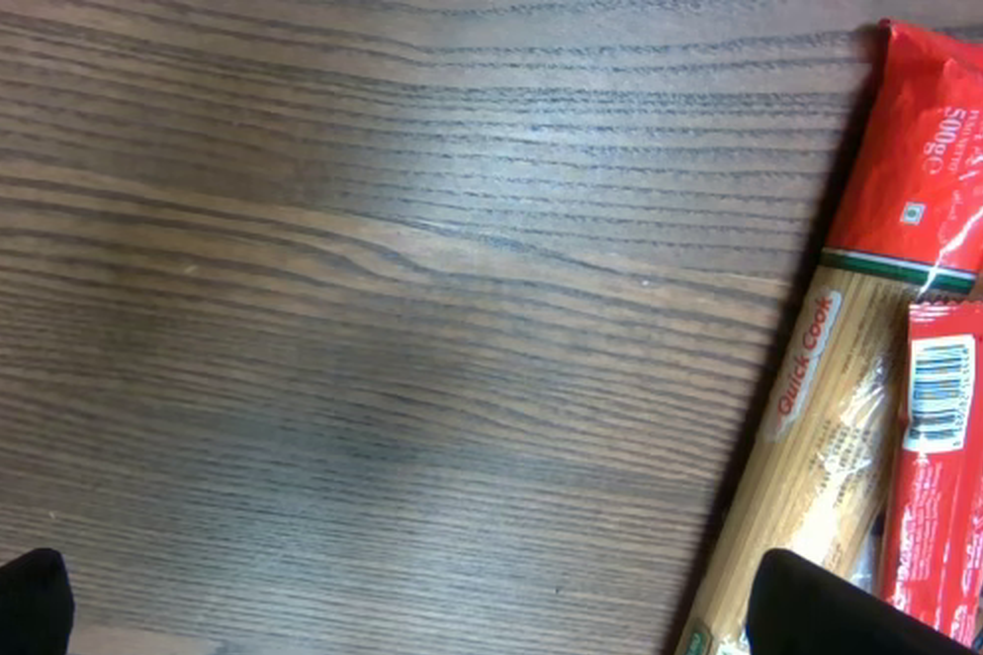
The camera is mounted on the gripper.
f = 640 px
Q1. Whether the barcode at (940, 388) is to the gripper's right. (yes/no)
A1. yes

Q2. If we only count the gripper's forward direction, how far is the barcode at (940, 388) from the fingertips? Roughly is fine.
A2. roughly 8 centimetres

